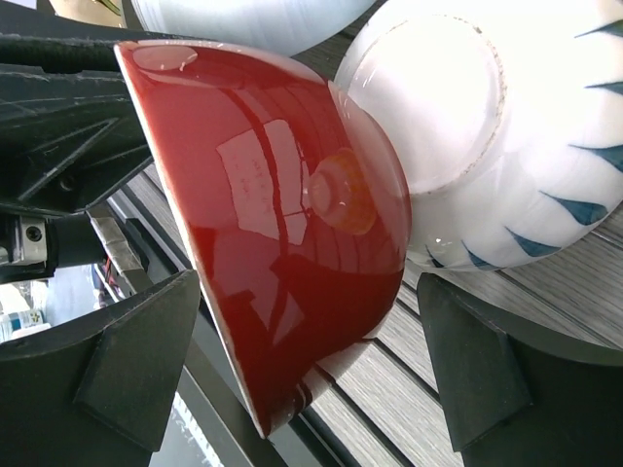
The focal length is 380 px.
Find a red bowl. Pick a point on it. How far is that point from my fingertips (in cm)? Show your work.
Where the fingertips would meet: at (305, 279), depth ≈ 14.9 cm
Red bowl: at (284, 182), depth ≈ 8.6 cm
Forward = object depth - fingertip depth = 8.6 - 14.9 = -6.3 cm
Right of the fingertips ≈ -0.4 cm
Down from the fingertips ≈ -2.9 cm
Straight-line distance = sqrt(forward^2 + right^2 + down^2) = sqrt((-6.3)^2 + (-0.4)^2 + (-2.9)^2) = 6.9 cm
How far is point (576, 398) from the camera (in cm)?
5.9
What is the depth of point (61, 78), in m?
0.10
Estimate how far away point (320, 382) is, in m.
0.11
